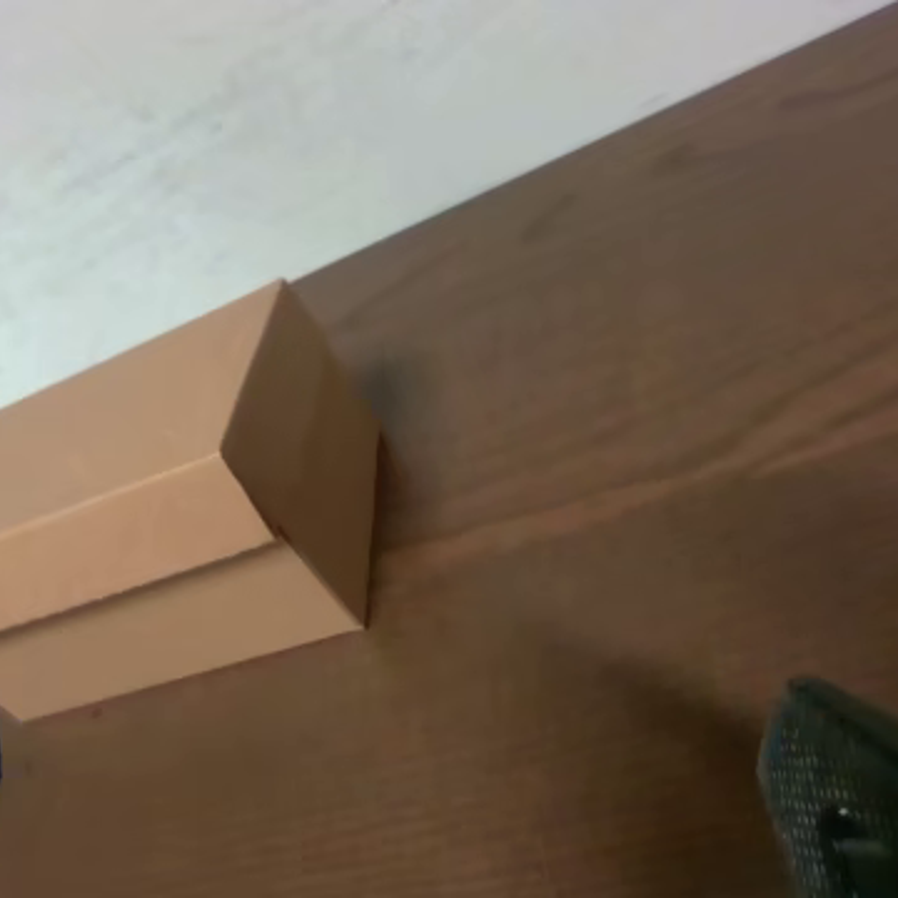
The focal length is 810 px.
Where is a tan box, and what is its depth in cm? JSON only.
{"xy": [123, 547], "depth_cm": 29.4}
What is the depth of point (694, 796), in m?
0.221
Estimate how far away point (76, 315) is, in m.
0.671
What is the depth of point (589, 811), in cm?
23.2
